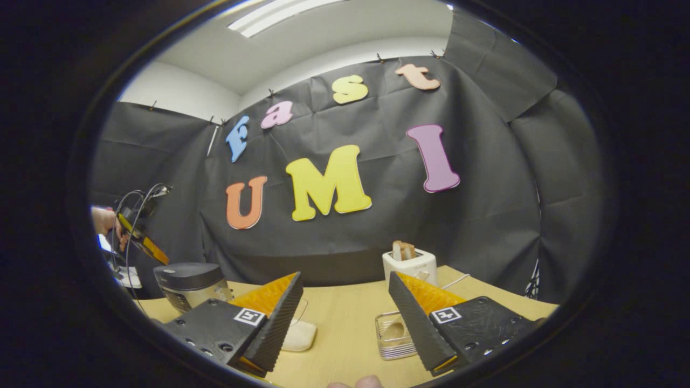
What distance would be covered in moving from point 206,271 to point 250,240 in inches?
18.02

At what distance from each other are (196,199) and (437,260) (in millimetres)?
1530

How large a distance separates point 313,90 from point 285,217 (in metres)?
0.872

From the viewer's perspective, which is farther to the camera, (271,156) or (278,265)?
(271,156)

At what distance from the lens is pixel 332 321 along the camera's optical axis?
407mm

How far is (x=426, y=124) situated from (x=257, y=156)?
0.905m

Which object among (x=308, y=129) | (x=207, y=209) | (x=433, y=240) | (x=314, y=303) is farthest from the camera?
(x=207, y=209)

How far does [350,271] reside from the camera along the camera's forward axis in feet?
2.242

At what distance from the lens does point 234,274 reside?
0.850m

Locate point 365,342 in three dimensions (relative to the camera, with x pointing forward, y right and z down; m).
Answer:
(0.285, 0.053, 0.337)

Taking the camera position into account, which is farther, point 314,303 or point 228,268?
point 228,268

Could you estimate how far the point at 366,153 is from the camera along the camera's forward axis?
69.0 cm

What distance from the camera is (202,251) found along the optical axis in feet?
3.052

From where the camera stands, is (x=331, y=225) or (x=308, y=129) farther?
(x=308, y=129)

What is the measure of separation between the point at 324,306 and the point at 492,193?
2.637ft

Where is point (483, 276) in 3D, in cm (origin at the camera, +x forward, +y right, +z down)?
(51.4, 59.9, 32.0)

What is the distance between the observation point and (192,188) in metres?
0.941

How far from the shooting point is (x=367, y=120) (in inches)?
28.26

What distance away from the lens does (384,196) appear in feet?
2.124

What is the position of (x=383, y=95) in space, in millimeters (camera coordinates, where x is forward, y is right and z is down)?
(706, 207, -656)

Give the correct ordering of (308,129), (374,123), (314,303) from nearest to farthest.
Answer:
(314,303)
(374,123)
(308,129)

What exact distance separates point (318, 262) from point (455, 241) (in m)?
0.578

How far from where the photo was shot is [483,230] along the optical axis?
54.4 cm
